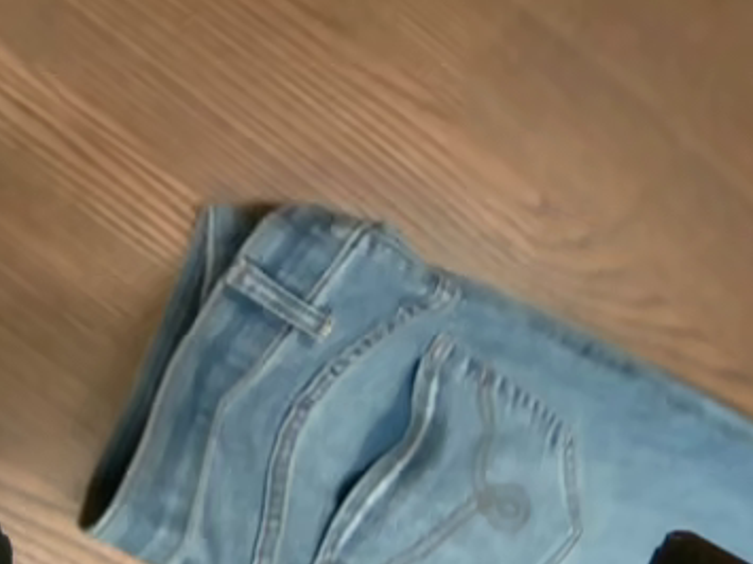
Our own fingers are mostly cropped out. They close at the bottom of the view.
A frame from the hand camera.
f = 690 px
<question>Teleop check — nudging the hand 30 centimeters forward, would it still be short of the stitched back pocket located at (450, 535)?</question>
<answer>No</answer>
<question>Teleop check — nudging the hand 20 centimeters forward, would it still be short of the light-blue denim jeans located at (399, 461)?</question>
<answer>Yes</answer>
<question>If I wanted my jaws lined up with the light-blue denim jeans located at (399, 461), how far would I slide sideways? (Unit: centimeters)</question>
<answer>Right 3.7 centimeters</answer>
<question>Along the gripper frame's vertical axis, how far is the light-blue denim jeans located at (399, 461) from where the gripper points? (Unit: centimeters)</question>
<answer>Down 17.0 centimeters</answer>
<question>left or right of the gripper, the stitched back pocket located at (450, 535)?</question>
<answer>Right</answer>
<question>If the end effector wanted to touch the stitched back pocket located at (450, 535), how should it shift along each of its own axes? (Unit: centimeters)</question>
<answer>Right 6.7 centimeters / down 21.3 centimeters / forward 22.4 centimeters</answer>
